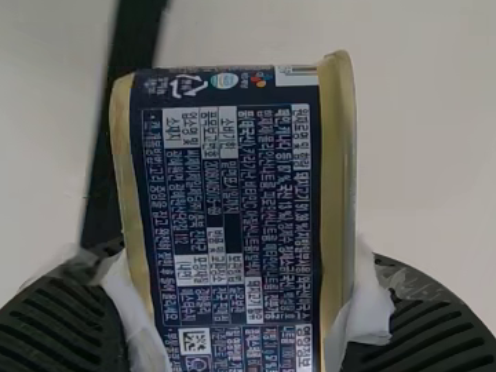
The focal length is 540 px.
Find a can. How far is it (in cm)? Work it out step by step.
Location: (236, 210)
Edges: (129, 257), (354, 238)
Span in the image = sqrt((354 - 129)^2 + (257 - 238)^2) = 226 px
True span ≈ 4.4 cm
Depth = focal length * true span / span in the image = 540 * 4.4 / 226 = 10.5 cm
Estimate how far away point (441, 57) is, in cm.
24.2
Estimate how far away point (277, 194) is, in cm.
10.1
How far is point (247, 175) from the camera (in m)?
0.10
